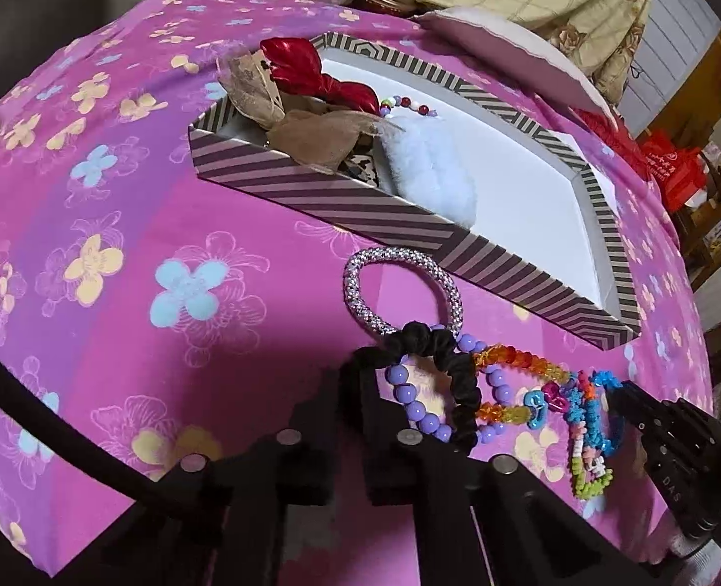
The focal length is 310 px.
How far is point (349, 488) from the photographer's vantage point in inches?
4.37

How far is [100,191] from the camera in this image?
132mm

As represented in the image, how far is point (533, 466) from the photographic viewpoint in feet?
0.45

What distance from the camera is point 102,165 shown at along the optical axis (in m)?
0.14

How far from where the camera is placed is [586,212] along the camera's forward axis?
0.855 feet

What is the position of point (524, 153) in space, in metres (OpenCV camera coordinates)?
(0.182, -0.154, 0.281)

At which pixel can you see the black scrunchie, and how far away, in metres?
(461, 378), 0.128 metres

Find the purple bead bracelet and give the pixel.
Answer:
(416, 413)

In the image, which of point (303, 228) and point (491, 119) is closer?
point (303, 228)

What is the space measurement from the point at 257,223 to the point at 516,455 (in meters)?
0.19

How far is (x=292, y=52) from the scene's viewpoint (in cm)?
16.9

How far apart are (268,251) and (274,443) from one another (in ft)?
0.32

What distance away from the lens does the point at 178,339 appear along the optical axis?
117 mm

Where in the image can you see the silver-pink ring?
(401, 287)

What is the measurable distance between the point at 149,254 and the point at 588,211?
0.38 meters

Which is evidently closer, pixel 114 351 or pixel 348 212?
pixel 114 351

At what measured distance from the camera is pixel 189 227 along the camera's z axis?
14.1cm

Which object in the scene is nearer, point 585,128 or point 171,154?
point 171,154

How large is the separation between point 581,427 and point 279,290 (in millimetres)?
200

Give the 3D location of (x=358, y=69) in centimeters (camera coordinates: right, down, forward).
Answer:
(0.0, -23.8, 26.4)
